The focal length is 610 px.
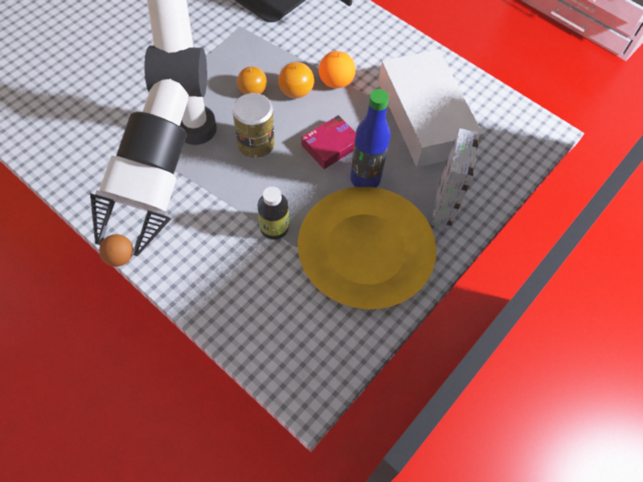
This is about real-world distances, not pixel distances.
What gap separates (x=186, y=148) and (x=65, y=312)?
2.923 ft

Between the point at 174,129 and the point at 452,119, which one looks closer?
the point at 174,129

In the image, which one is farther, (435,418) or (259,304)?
(259,304)

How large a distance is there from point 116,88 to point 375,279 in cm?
67.8

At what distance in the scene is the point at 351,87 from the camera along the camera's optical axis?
1292 millimetres

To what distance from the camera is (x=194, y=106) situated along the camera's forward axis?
1.132 metres

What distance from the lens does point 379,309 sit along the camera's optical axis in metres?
1.054

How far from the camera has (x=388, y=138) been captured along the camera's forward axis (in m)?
1.054

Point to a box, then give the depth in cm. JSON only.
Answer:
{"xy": [456, 178], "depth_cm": 99.7}

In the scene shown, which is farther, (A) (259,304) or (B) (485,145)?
(B) (485,145)

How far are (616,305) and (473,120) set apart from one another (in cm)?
104.4

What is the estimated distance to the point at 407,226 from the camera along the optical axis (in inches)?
44.18

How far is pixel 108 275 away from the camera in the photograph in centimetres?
188.6

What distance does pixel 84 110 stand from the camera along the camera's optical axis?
124.0cm

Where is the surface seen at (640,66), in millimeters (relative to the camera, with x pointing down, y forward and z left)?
(-683, 2383, -1244)

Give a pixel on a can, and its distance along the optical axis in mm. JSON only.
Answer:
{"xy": [254, 124], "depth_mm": 1103}

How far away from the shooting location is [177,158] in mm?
755

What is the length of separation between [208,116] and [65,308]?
94.9cm

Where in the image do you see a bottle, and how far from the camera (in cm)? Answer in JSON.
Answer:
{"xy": [371, 143], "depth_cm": 104.3}

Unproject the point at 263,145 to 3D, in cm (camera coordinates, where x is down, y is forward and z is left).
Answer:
(-18.3, 116.2, 11.1)
